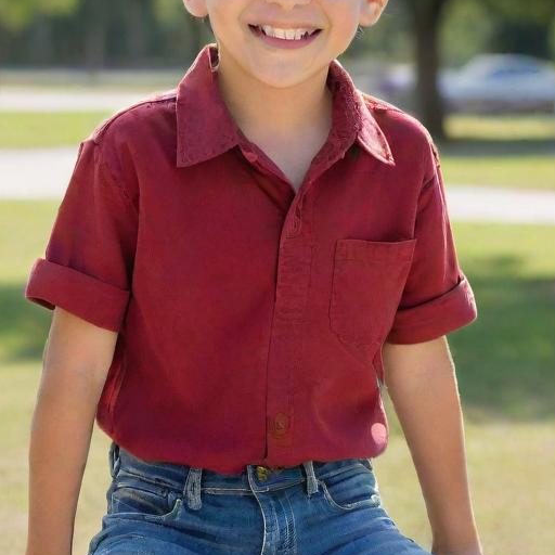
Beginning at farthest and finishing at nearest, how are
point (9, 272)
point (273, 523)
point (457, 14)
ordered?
point (457, 14), point (9, 272), point (273, 523)

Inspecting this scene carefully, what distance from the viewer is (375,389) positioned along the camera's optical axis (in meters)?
2.57

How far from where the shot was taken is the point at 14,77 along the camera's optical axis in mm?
57872

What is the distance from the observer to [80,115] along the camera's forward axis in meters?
32.8

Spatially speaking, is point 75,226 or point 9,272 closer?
point 75,226

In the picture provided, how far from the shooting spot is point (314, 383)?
247cm

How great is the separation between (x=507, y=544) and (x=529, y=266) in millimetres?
6994

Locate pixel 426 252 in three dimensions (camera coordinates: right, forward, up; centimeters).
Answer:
(22, 262, 4)

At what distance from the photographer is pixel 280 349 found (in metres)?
2.44

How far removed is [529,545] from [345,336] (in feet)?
8.68

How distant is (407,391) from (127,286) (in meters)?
0.49

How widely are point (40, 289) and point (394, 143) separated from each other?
581 mm

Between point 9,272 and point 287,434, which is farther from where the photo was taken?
point 9,272

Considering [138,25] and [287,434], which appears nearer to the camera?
[287,434]

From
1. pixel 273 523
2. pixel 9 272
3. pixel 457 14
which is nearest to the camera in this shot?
pixel 273 523

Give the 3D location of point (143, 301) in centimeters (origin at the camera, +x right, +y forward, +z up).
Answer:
(-19, 245, -3)

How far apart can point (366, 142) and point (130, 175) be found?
13.9 inches

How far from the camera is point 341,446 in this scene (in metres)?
2.47

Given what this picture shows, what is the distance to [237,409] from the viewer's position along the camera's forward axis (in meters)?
2.43

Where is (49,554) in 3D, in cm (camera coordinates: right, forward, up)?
(-32, 241, -38)

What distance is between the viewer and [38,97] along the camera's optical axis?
4248 centimetres

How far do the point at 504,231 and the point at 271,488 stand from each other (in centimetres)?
1178

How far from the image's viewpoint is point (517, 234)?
1381 cm
